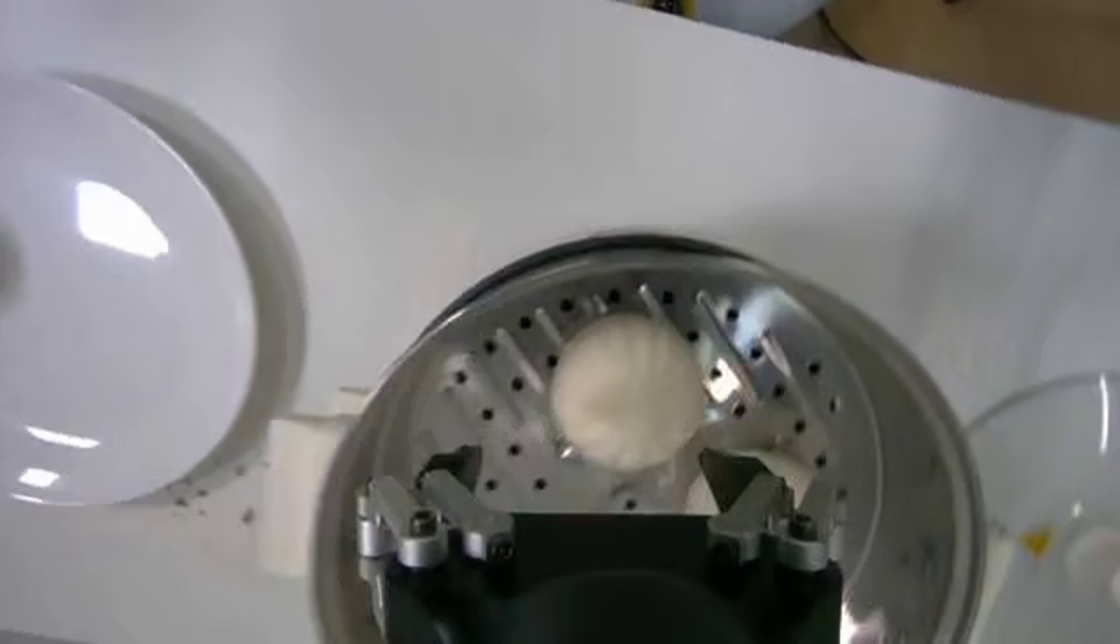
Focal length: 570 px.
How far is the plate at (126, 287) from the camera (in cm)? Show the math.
Actual size ≈ 29.1 cm
Opposite edges: (128, 114), (128, 497)
Size in pixels = 497 - 114 = 383 px
Depth = focal length × actual size / size in pixels = 570 × 29.1 / 383 = 43.3 cm
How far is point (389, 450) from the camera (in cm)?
31.3
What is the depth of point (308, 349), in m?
0.451
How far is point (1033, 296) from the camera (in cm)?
44.9
